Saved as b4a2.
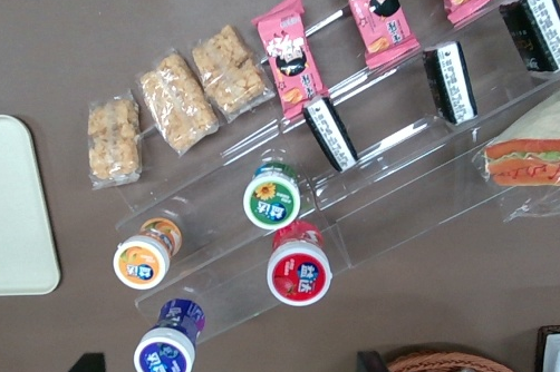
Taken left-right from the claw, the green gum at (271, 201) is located 0.7 in right.
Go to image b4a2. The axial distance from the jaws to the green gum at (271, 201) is 10.4 in.
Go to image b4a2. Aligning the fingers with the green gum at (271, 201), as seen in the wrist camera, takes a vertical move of 1.1 in up.
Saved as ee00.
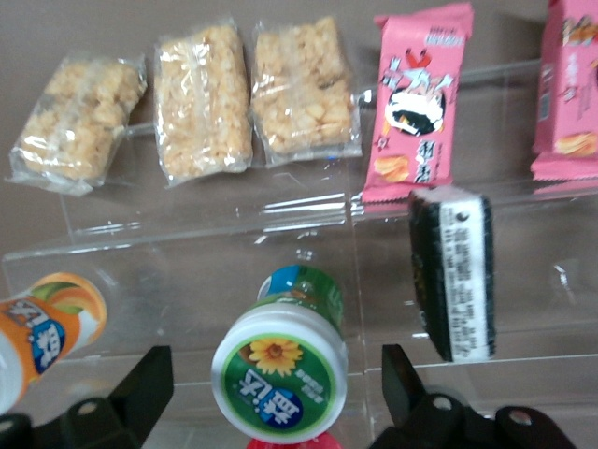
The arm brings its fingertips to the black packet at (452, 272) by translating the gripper 2.9 in right, 1.3 in up and 0.1 in forward.
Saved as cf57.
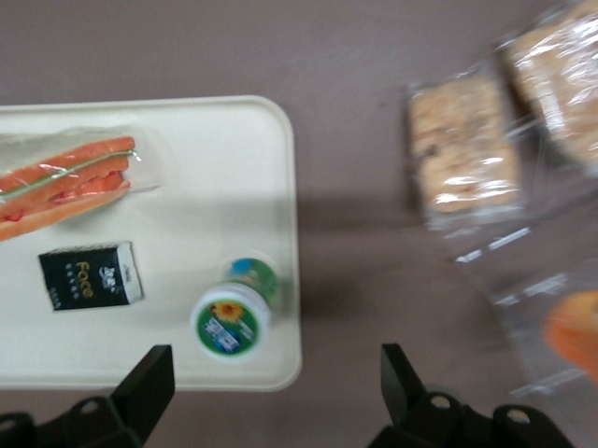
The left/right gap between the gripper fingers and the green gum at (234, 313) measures 1.5 in left.
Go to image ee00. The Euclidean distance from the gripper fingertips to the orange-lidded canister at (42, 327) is 5.1 in.
